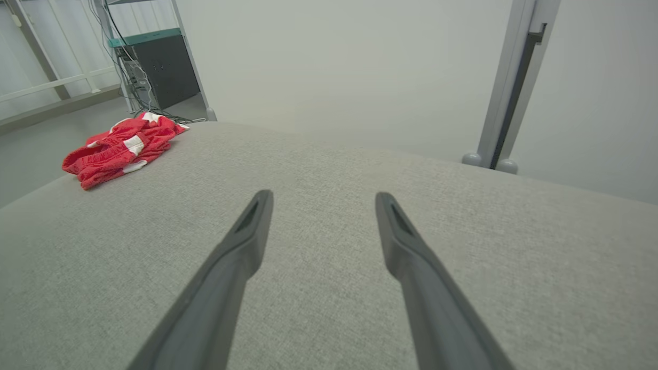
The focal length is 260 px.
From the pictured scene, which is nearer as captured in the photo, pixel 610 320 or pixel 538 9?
pixel 610 320

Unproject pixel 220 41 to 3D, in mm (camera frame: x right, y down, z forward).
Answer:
(-354, -469, 829)

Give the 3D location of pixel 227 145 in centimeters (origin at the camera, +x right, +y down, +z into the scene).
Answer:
(-17.1, -6.7, 43.4)

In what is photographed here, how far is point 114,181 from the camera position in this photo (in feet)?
1.19

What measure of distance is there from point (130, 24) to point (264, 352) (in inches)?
115.82

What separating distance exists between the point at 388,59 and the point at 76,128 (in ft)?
7.46

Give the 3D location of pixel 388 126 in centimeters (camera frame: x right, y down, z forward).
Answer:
(15.1, -15.1, 66.2)

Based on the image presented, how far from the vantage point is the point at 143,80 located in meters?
1.70

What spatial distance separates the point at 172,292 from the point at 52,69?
3.03 metres

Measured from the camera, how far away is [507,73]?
0.48 m

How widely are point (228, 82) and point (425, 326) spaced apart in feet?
3.32

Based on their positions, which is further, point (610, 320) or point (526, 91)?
point (526, 91)

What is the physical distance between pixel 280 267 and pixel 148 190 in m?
0.24

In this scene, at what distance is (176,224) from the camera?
26.4 cm

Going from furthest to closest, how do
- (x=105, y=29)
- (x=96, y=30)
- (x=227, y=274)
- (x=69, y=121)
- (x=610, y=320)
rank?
(x=96, y=30) → (x=69, y=121) → (x=105, y=29) → (x=610, y=320) → (x=227, y=274)

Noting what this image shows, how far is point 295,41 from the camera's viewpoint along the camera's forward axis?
683mm

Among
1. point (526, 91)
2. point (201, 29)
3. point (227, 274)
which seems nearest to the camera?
point (227, 274)

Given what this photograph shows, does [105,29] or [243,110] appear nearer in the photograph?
[243,110]

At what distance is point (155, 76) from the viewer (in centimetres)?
172.1

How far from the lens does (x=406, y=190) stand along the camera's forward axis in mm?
283

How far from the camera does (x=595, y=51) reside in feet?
1.29

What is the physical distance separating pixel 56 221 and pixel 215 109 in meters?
0.83

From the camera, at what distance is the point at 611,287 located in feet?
0.56
